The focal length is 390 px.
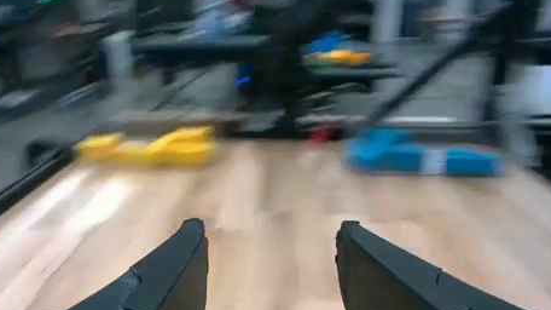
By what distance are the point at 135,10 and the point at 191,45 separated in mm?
231

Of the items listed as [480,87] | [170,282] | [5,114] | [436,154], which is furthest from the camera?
[5,114]

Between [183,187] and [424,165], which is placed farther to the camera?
[424,165]

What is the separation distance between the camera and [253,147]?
2.333ft

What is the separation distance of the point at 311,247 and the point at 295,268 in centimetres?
4.0

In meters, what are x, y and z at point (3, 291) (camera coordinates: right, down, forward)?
(-0.248, 0.124, 0.327)

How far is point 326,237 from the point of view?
0.434m

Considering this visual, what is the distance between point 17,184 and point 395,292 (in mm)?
570

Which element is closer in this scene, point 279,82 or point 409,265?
point 409,265

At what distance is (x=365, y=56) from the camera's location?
1225mm

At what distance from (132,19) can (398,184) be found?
0.950 meters

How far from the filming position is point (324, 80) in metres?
1.104

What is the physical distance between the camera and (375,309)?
82 mm

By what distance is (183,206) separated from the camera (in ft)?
1.617

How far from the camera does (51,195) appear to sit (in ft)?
1.659

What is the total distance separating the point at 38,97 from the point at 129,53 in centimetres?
393.1

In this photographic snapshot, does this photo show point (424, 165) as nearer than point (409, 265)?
No

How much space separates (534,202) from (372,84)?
645mm

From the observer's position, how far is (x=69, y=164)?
2.013 feet

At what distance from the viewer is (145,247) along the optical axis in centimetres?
40.2

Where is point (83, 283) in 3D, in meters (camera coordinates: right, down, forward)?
(-0.178, 0.120, 0.344)

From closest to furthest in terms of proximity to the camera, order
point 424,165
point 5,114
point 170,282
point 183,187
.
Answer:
point 170,282 → point 183,187 → point 424,165 → point 5,114

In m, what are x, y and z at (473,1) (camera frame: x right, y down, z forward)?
(1.958, -1.524, 4.142)
